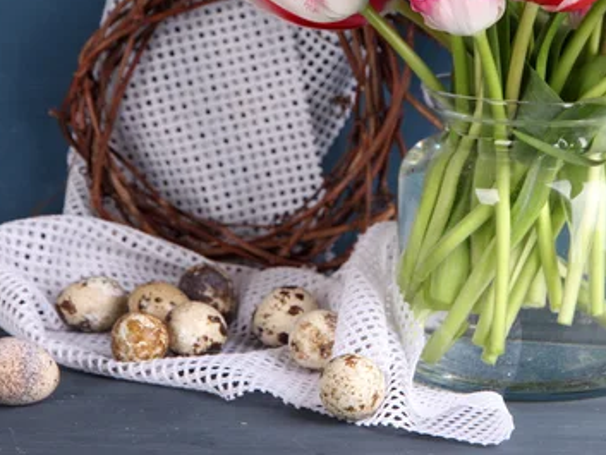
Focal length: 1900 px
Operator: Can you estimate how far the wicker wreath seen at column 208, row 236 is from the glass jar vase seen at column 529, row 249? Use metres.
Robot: ~0.238 metres
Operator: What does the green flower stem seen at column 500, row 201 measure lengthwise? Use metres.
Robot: Roughly 0.131 metres at its longest.
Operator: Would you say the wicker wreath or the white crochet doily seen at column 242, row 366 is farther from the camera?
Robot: It's the wicker wreath.
